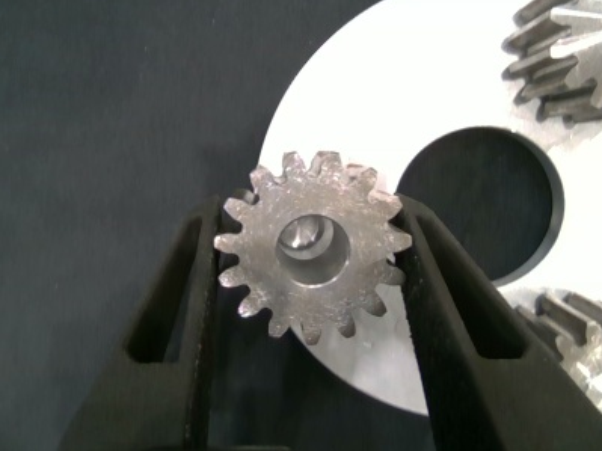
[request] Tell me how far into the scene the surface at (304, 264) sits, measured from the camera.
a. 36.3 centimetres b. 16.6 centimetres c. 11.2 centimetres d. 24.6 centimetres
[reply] c
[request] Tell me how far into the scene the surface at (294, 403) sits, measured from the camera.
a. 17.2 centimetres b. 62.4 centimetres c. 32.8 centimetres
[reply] a
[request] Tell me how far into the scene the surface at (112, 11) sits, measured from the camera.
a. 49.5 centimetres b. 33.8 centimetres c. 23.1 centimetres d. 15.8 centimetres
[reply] d
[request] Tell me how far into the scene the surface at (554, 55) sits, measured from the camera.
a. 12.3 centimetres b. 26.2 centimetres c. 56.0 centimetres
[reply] a
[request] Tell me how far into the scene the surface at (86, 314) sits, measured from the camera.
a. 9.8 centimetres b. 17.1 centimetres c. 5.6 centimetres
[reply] b
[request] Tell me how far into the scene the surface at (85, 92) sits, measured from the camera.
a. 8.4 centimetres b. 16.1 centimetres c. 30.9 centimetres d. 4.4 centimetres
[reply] b
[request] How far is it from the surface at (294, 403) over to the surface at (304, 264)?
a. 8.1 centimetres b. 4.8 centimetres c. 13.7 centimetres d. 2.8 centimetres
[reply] a
